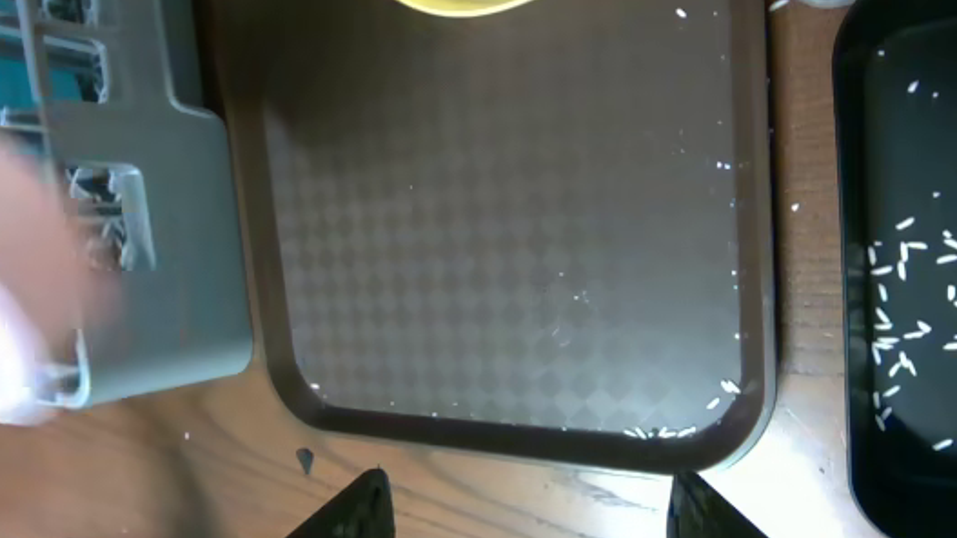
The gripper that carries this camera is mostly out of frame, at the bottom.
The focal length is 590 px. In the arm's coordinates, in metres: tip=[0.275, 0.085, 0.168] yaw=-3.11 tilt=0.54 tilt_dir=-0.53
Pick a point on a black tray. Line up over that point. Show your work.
Black tray: pixel (502, 164)
Spot straight below the gripper: (715, 332)
Offset right in the image ≈ -0.103 m
Offset up in the image ≈ 0.073 m
Image right, in the arm's axes = (cos(yaw), sin(yaw)) = (cos(-3.11), sin(-3.11)) = (-1.000, -0.032)
Image up, in the arm's axes = (-sin(yaw), cos(yaw)) = (0.032, -1.000)
Move = offset right * image right + offset up * image up = -0.103 * (-1.000, -0.032) + 0.073 * (0.032, -1.000) = (0.105, -0.070) m
New position = tip + move = (0.275, 0.085) + (0.105, -0.070) = (0.380, 0.015) m
Length of the move = sqrt(0.105^2 + (-0.070)^2) = 0.126 m
Lined up before moving (within 0.02 m)? 0.126 >= 0.02, so no
